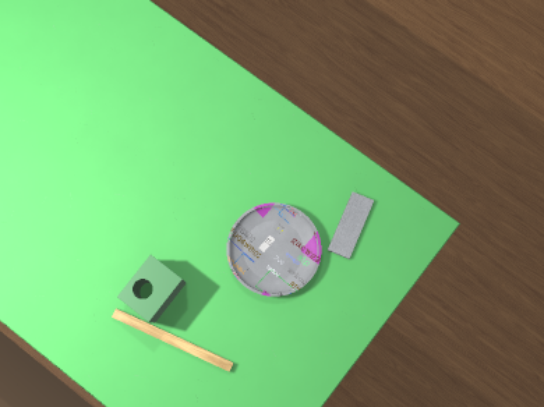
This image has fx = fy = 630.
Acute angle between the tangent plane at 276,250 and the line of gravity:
90°
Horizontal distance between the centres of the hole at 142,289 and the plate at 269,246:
19.9 cm
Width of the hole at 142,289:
2.9 cm
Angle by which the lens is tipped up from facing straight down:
12°
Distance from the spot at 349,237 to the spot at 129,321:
35.5 cm
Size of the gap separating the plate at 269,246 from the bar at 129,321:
10.9 cm
